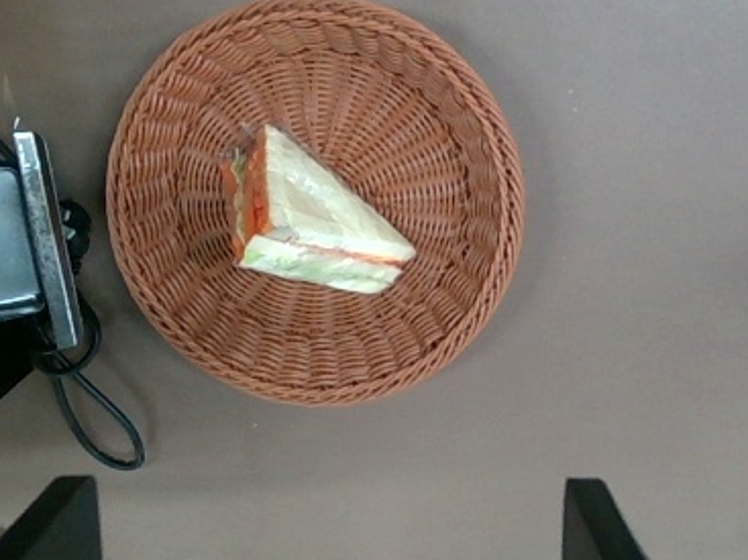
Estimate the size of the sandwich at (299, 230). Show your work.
Physical span ≈ 13.5 cm
Edge pixels: (228, 170), (373, 292)
Apparent span = √((373 - 228)² + (292 - 170)²) = 189 px
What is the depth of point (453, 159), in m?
0.581
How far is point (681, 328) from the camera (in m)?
0.627
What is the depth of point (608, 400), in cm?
64.3
